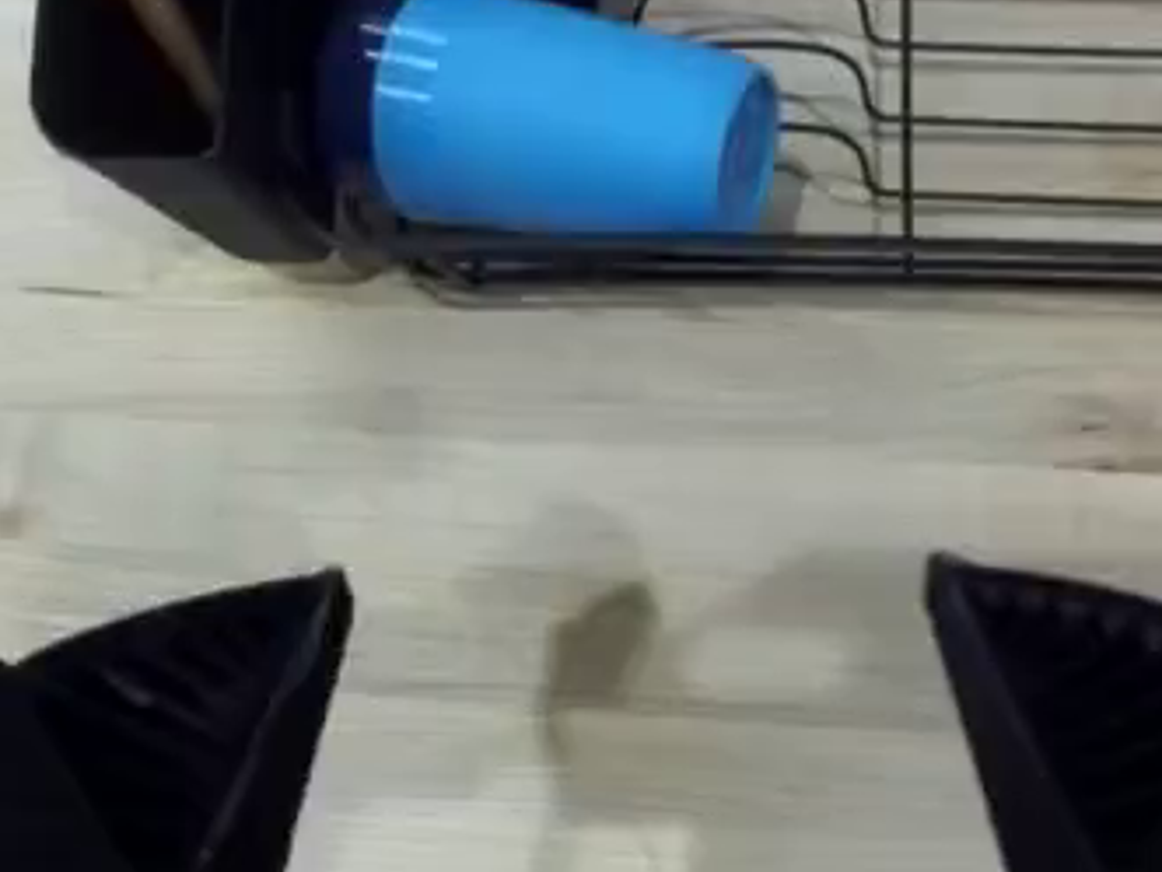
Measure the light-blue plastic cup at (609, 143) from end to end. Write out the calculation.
True size ~ 13.2 cm
Endpoints: (323, 71), (768, 183)
Size in the image = sqrt((768 - 323)**2 + (183 - 71)**2) = 459 px
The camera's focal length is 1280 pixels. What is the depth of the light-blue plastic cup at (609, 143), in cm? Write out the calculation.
Distance from the camera = focal length * true size / size in the image = 1280 * 13.2 / 459 = 36.8 cm
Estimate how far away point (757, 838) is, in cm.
42.3
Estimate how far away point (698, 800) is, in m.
0.425
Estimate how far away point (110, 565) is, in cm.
44.6
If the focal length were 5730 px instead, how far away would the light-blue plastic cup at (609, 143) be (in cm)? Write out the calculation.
Distance from the camera = focal length * true size / size in the image = 5730 * 13.2 / 459 = 164.8 cm
